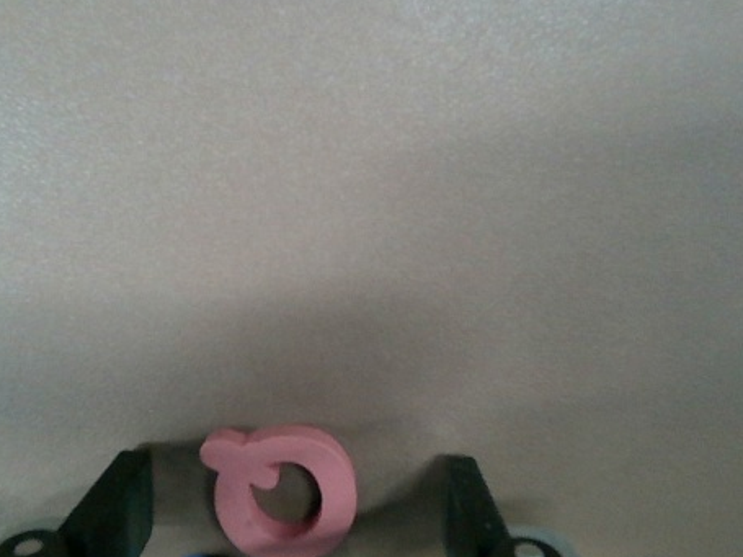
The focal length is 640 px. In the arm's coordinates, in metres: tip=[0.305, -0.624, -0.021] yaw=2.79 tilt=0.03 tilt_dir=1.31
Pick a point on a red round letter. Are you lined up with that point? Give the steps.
Red round letter: pixel (283, 494)
Where the gripper would land: (296, 497)
Offset right in the picture ≈ -0.003 m
Offset up in the picture ≈ 0.008 m
Picture right, in the arm's axes = (cos(yaw), sin(yaw)) = (cos(2.79), sin(2.79)) = (-0.939, 0.344)
Picture up, in the arm's axes = (-sin(yaw), cos(yaw)) = (-0.344, -0.939)
Move = offset right × picture right + offset up × picture up = -0.003 × (-0.939, 0.344) + 0.008 × (-0.344, -0.939) = (0.000, -0.009) m
Target = tip + move = (0.305, -0.624) + (0.000, -0.009) = (0.305, -0.633) m
Distance to move = √(0.000² + (-0.009)²) = 0.009 m
Lined up (within 0.02 m)? 0.009 < 0.02, so yes
